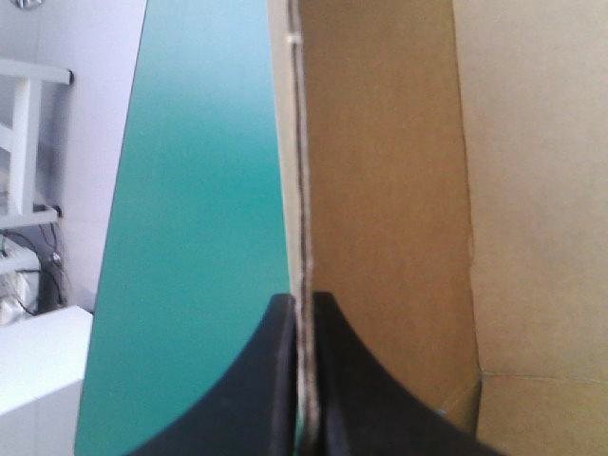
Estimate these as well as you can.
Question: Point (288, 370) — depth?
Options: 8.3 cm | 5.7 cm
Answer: 8.3 cm

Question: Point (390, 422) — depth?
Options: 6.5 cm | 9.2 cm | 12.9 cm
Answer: 6.5 cm

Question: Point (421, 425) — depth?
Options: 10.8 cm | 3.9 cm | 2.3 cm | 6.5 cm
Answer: 6.5 cm

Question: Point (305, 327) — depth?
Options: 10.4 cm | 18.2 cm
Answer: 10.4 cm

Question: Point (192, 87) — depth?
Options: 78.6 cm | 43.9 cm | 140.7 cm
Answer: 43.9 cm

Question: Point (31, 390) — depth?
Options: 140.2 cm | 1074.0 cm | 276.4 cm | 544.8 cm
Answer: 140.2 cm

